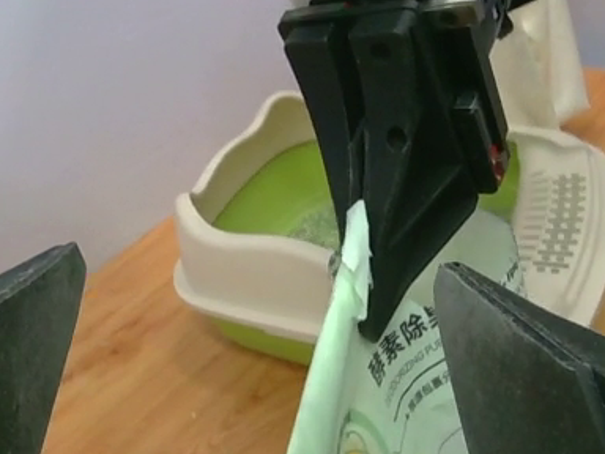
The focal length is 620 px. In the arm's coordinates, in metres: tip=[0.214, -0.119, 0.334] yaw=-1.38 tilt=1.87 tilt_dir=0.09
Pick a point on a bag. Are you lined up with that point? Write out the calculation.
Bag: pixel (421, 437)
Where the gripper would land if it went straight down: (322, 426)
Error right in the image ~ 0.025 m
Error up in the image ~ 0.047 m
Image right, in the arm's axes = (cos(yaw), sin(yaw)) = (cos(-1.38), sin(-1.38)) = (0.190, -0.982)
Image up, in the arm's axes = (-sin(yaw), cos(yaw)) = (0.982, 0.190)
Move = error right * image right + error up * image up = 0.025 * (0.190, -0.982) + 0.047 * (0.982, 0.190) = (0.051, -0.016) m
Target = tip + move = (0.214, -0.119) + (0.051, -0.016) = (0.265, -0.135) m
Distance to move = sqrt(0.051**2 + (-0.016)**2) = 0.053 m
Lined up (within 0.02 m)? 0.053 >= 0.02, so no
